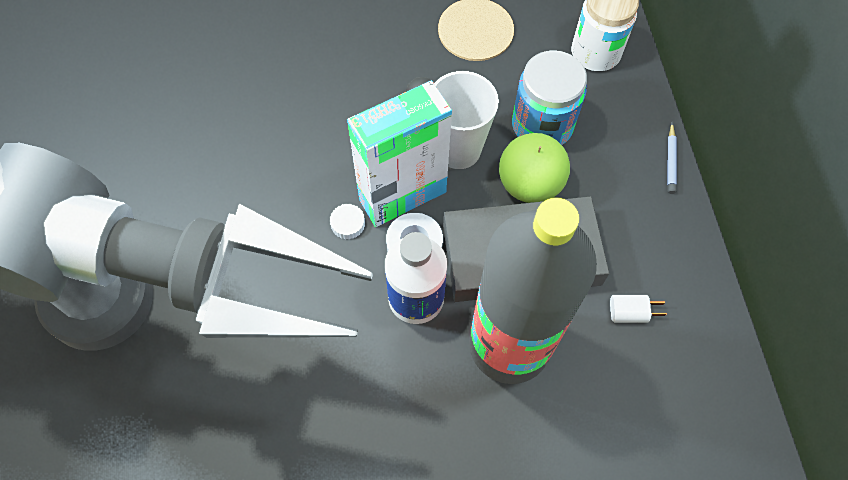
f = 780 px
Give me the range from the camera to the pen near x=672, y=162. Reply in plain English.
Close to 0.917 m.
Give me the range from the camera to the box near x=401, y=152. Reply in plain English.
Close to 0.772 m.
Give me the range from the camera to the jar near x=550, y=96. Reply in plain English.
Close to 0.844 m.
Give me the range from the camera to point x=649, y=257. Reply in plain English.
Close to 0.878 m.
